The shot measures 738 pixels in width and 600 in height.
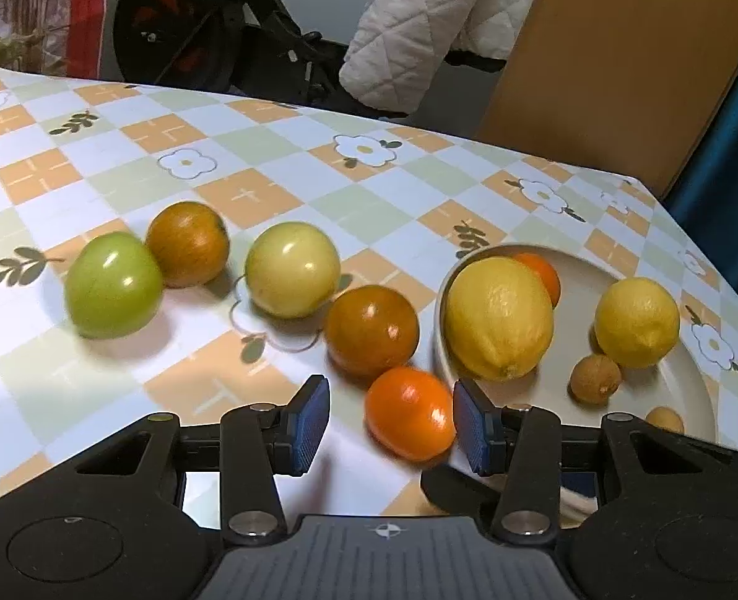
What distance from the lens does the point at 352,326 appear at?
20.2 centimetres

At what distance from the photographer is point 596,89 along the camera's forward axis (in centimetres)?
55.3

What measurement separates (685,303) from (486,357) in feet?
0.963

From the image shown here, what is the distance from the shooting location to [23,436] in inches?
5.81

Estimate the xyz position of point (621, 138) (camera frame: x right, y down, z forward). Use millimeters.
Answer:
(373, -237, 583)

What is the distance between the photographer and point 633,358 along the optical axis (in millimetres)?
242

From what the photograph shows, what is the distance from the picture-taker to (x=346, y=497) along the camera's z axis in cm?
17.7

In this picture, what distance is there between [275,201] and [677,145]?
0.601 meters

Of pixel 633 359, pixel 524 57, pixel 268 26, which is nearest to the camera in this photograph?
pixel 633 359

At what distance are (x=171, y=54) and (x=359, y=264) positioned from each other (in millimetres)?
1125

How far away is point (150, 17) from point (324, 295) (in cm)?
123.1

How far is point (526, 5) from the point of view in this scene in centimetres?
65.8

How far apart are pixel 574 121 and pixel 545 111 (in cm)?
4.7

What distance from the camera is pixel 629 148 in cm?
58.9

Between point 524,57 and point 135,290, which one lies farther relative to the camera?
point 524,57

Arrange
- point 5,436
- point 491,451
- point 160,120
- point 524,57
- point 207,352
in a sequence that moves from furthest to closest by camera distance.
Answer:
point 524,57
point 160,120
point 207,352
point 5,436
point 491,451

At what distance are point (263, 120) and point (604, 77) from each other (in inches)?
18.78

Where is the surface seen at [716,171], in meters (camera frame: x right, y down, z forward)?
(0.512, -0.186, 0.526)

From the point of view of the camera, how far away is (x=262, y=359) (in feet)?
0.703

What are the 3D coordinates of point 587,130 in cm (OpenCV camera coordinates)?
(32.1, -24.7, 59.7)

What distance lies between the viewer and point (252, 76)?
107.9cm

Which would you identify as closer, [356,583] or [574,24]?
[356,583]

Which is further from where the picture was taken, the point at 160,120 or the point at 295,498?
the point at 160,120
